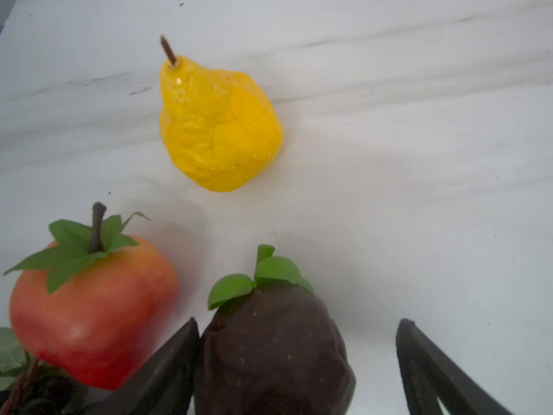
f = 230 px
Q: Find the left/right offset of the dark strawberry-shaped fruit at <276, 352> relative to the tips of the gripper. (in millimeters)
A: Left: 7 mm
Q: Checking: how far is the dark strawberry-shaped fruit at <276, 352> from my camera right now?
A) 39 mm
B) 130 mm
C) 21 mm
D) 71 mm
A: D)
